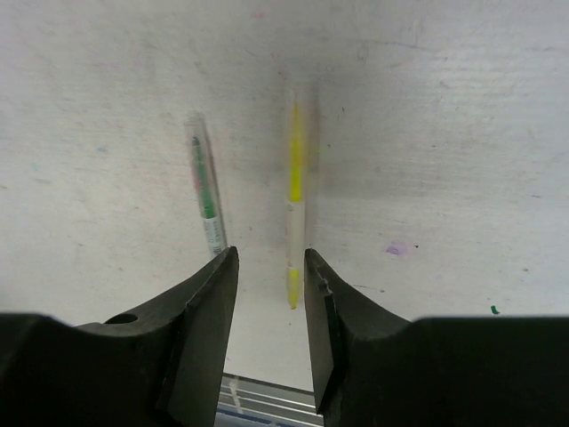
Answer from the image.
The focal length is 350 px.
Query: distance from camera to the spot at [364, 115]? Round it.
Result: 14cm
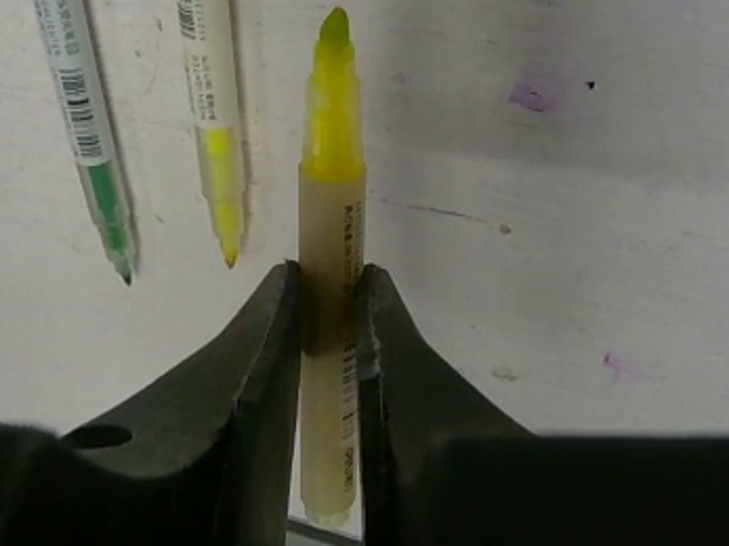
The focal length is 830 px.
Query: distance from camera to the spot at [372, 192]? Round it.
Result: 18cm
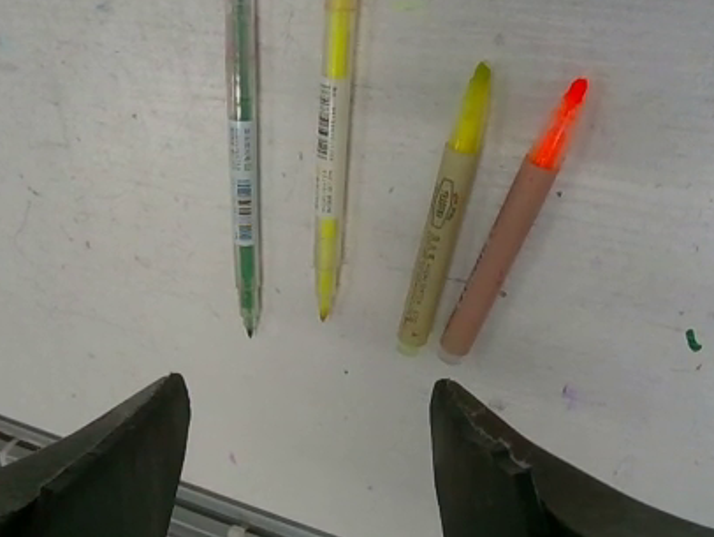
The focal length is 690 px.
Query: distance from camera to the spot at [238, 206]? Round it.
Result: 25cm
